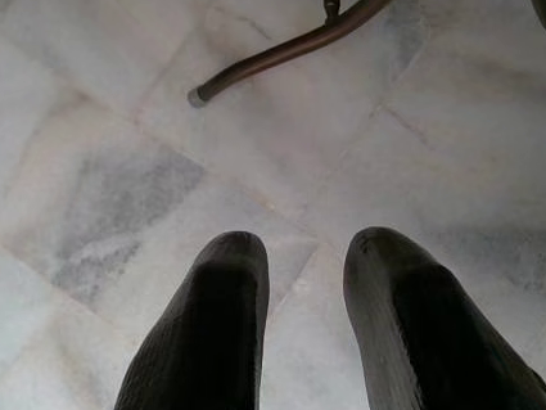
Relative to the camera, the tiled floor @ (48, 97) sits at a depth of 76 cm.
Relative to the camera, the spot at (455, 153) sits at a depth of 66 cm.
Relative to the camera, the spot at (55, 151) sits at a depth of 74 cm.
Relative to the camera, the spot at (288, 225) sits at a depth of 68 cm.
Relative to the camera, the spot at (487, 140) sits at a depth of 66 cm.
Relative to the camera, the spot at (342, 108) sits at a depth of 69 cm.
